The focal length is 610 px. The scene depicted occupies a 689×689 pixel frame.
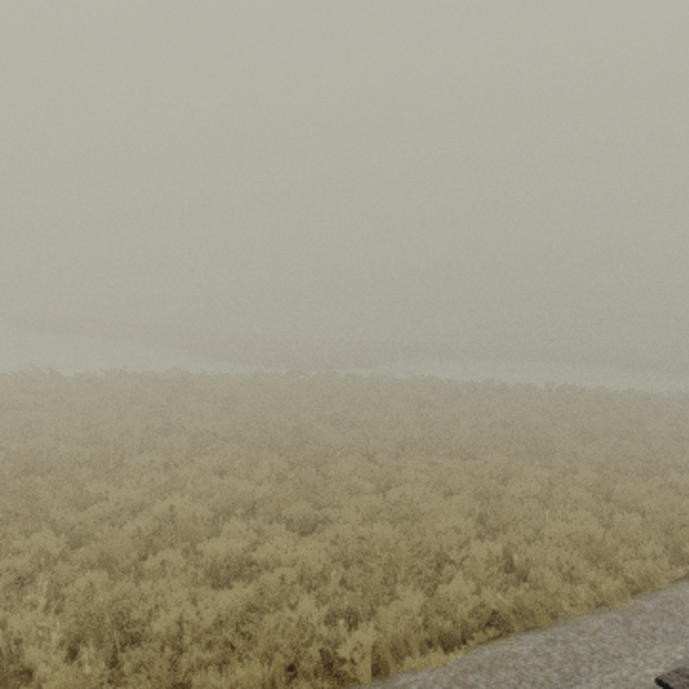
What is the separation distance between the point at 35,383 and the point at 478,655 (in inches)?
783

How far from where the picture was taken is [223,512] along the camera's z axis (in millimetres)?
10264

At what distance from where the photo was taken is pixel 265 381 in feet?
89.5

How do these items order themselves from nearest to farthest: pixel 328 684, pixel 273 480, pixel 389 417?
pixel 328 684 < pixel 273 480 < pixel 389 417

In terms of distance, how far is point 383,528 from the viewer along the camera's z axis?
8.93 metres

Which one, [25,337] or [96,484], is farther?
[25,337]

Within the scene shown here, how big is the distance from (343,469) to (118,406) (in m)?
9.98

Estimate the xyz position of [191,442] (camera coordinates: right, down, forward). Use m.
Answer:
(-3.42, 2.35, 14.66)

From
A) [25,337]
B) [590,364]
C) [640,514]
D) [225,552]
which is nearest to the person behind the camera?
[225,552]

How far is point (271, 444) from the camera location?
15.4 meters

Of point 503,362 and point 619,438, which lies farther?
point 503,362

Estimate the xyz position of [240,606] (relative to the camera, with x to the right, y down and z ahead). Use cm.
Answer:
(-114, 300, 698)

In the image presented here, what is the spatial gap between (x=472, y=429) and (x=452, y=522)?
9.11 m

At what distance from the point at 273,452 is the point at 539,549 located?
24.4 ft

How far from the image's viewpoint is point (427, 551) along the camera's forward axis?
29.2 feet

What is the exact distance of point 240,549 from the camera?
28.0 ft

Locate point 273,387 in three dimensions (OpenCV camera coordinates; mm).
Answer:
(-2711, 1874, 25320)

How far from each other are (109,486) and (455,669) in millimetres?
7473

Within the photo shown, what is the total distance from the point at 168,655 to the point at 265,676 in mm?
993

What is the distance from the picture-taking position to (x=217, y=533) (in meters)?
10.1
